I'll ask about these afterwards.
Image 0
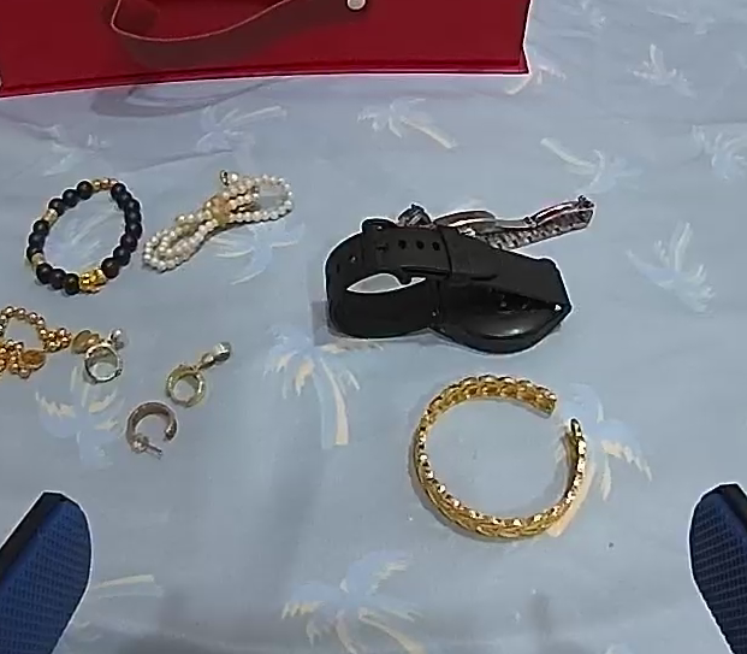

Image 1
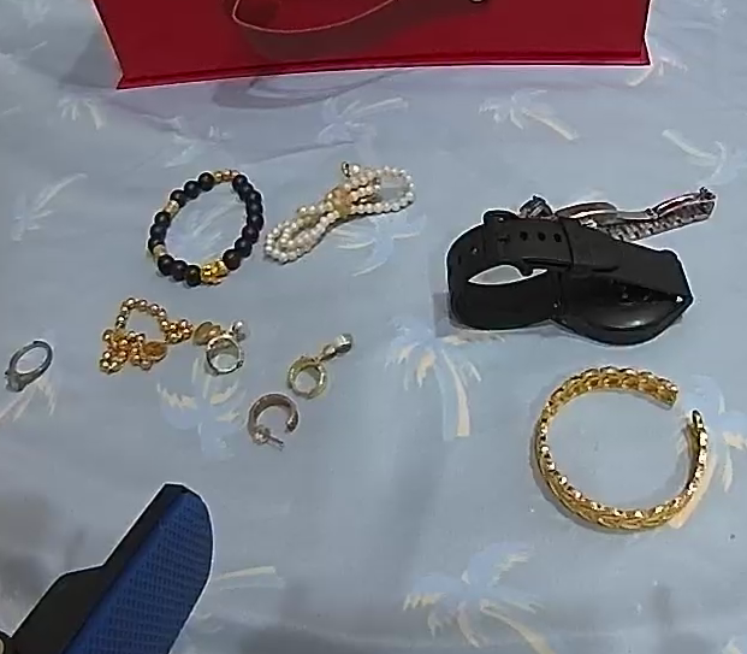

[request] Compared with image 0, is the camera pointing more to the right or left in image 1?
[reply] left
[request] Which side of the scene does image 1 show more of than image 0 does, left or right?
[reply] left
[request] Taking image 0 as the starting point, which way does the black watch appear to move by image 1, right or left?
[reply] right
